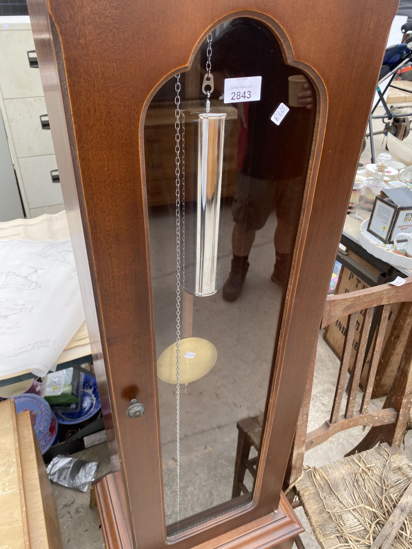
- What's the z-distance of the stacked plate at 39,418 from the camera?
- About 1.65 meters from the camera.
- Need depth of the chrome weight cylinder at 206,204 from the camera.
- Close to 0.85 meters.
- In terms of distance to the camera, which is greater: the metal chain at 178,288 or point 7,340?
- Point 7,340 is farther.
- Which one's nearer, point 49,196 or the silver foil packet at 72,472?
- Going with the silver foil packet at 72,472.
- Quick one: depth of the glass decanter at 371,189?
- It's about 1.90 meters away.
- Need depth of point 159,181 from the camera.
- Depth: 0.80 meters.
